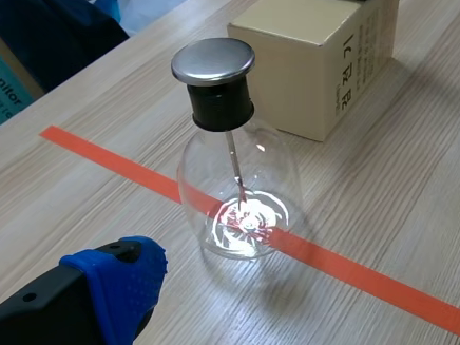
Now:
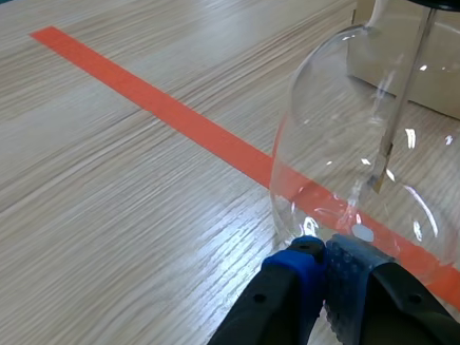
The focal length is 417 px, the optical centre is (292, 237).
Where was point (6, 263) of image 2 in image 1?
hidden
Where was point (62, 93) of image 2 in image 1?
[67, 172]
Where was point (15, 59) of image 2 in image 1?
[34, 154]
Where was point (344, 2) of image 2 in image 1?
hidden
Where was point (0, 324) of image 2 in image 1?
hidden
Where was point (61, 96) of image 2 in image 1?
[67, 174]
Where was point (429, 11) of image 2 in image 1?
[213, 132]
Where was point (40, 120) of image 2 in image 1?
[57, 193]
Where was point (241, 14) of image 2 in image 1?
[174, 89]
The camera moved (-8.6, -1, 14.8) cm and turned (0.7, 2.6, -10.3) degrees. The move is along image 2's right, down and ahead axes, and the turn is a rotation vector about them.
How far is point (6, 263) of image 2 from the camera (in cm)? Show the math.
Same point in image 1: hidden, so can't triangulate
Depth: about 18.9 cm
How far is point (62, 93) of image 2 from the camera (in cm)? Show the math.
Same point in image 1: (67, 172)
Lens distortion: small
Corrected for the turn = (67, 172) rotated by (-0.7, -2.6, 10.3) degrees = (58, 134)
Disparity in y = 134 - 93 = 41 px
Pixels from centre = 134 - 237 = -103 px
Depth = (focal length * move down - pixels from centre * move ahead) / disparity = (417 * (-1) - (-103) * 14.8) / 41 = (-417 - (-1524.4)) / 41 = 1107.4 / 41 = 27.0 cm
